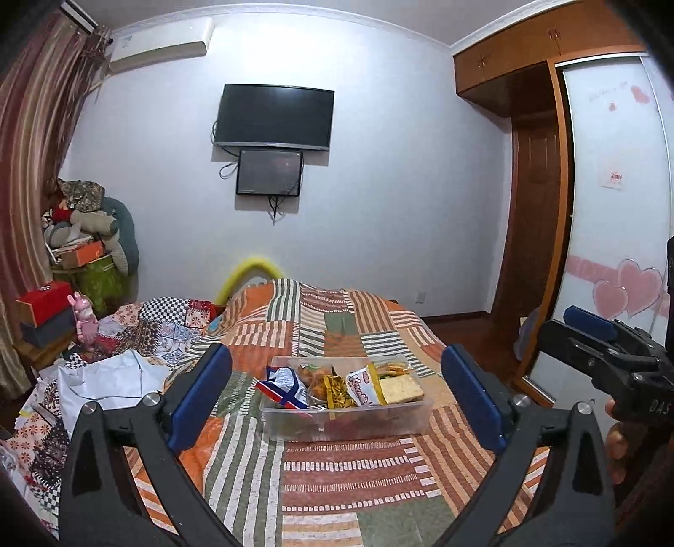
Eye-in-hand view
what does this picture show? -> a gripper's view of a clear plastic container full of packaged snacks on a colorful bed, with a wall-mounted screen in the background.
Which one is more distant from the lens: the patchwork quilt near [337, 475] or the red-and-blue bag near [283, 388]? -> red-and-blue bag
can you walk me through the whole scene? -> a clear plastic bin of packaged snacks sits on a bed with a striped patchwork cover, between two dark gripper jaws with blue pads. a black screen hangs on the pale wall behind, with a smaller dark panel below it and an air conditioner up in the left corner. there's a curtain and a pile of stuff on the left, and a sliding door with pink hearts on the right, where a hand is holding another gripper-like device.
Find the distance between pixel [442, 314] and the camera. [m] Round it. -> 2.2
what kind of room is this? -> it looks like a bedroom, with a big bed in the middle and a wardrobe on the right.
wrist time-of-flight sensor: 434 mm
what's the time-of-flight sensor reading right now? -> 434 mm
